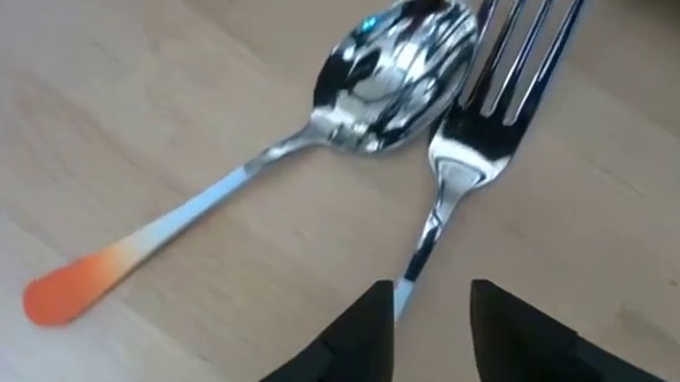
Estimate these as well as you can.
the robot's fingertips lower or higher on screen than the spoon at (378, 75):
lower
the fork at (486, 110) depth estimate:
12.0 centimeters
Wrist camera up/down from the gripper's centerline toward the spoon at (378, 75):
up
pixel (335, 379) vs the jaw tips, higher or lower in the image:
lower
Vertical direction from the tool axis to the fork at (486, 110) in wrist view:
up
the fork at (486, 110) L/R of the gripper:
right
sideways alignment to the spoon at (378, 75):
1.5 centimeters to the left
